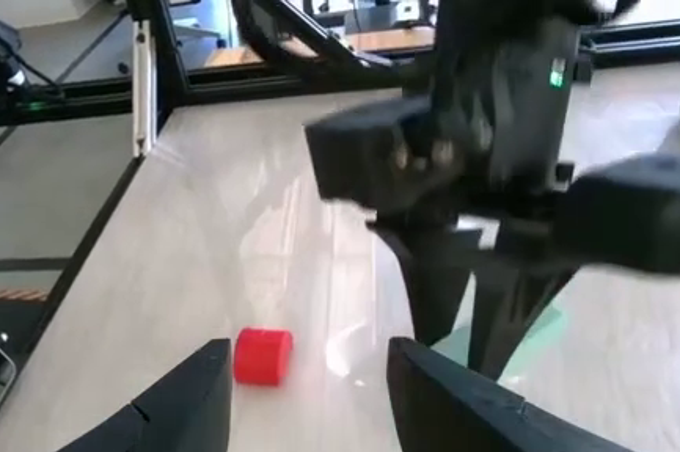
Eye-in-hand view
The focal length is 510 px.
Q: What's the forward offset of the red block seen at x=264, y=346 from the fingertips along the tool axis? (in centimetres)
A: Measured along the approach axis, the fingertips are short of the red block seen at x=264, y=346 by 17.9 centimetres.
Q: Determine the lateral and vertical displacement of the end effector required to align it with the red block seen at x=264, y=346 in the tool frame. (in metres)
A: The sideways and vertical offset from the gripper's axis to the red block seen at x=264, y=346 is 0.016 metres to the left and 0.090 metres down.
